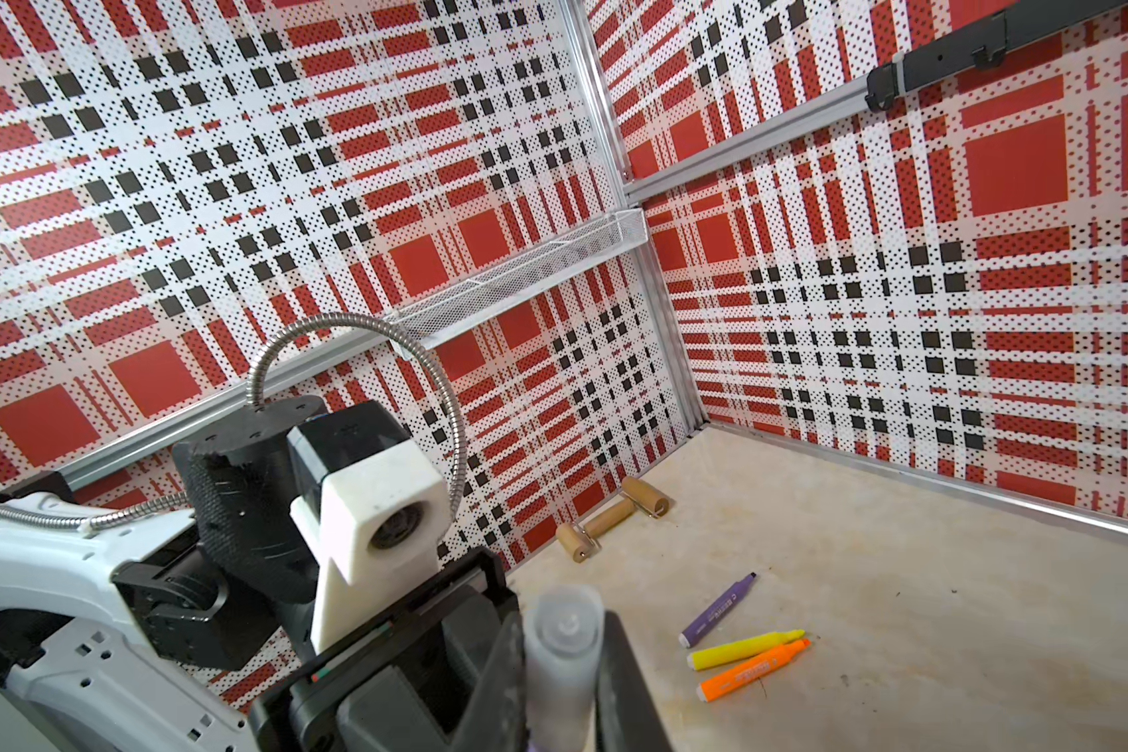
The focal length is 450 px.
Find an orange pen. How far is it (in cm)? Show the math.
Pixel: (777, 656)
Opposite edges: (699, 696), (809, 641)
Size in pixels = √((809 − 699)² + (696 − 641)²) = 123 px
True size ≈ 12.2 cm
Depth = focal length × true size ÷ size in pixels = 450 × 12.2 ÷ 123 = 44.6 cm
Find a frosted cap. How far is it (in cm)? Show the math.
Pixel: (569, 609)
Opposite edges: (535, 621), (601, 621)
Size in pixels = 601 − 535 = 66 px
True size ≈ 1.2 cm
Depth = focal length × true size ÷ size in pixels = 450 × 1.2 ÷ 66 = 8.2 cm
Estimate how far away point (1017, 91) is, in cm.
38.7
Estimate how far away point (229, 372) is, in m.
0.591
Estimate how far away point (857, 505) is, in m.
0.583
